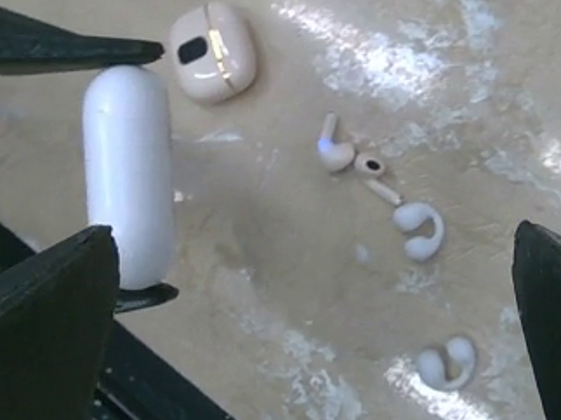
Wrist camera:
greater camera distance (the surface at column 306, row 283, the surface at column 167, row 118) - The surface at column 306, row 283.
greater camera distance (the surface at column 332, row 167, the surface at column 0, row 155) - The surface at column 0, row 155.
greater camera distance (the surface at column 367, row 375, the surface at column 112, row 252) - The surface at column 367, row 375.
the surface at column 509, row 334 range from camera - 31.6 cm.
